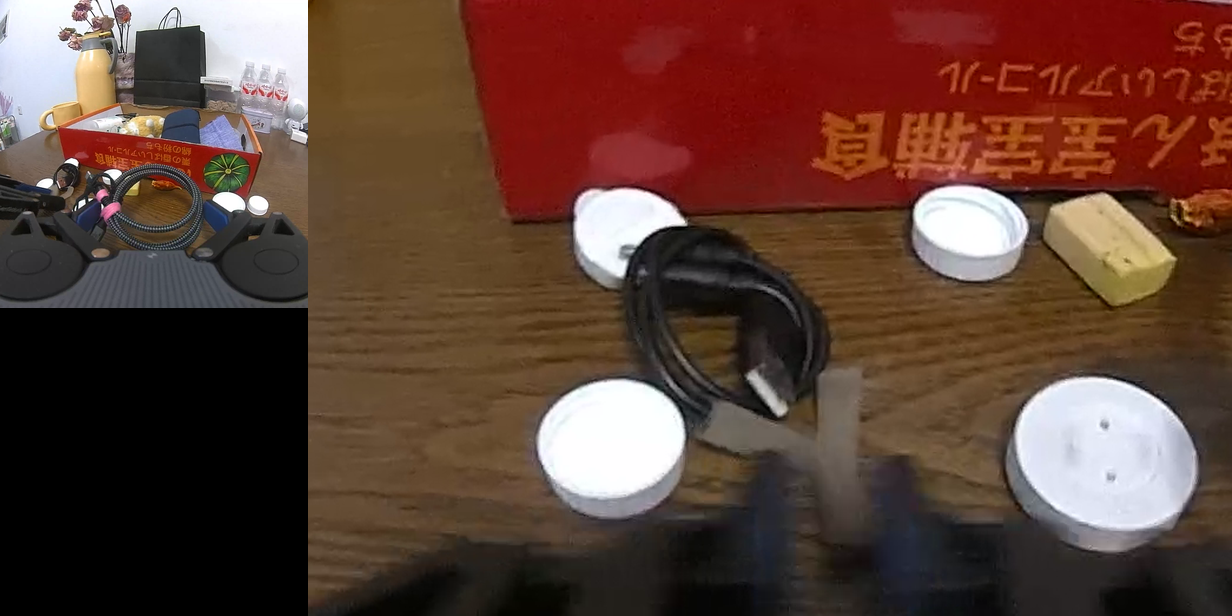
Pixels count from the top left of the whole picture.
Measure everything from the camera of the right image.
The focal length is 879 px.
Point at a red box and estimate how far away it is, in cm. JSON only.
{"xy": [953, 115], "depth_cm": 22.3}
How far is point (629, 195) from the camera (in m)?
0.22
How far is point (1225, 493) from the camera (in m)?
0.18
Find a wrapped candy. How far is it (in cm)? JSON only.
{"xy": [1209, 209], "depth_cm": 23.8}
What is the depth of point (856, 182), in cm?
23.6
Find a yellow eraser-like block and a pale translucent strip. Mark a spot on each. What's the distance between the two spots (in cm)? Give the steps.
Yellow eraser-like block: at (1109, 250), depth ≈ 21.9 cm
Pale translucent strip: at (840, 457), depth ≈ 17.6 cm
Difference across the image ≈ 8.1 cm
Depth difference = 21.9 − 17.6 = 4.3 cm
Total distance = √(difference across the image² + depth difference²) = √(8.1² + 4.3²) = 9.2 cm
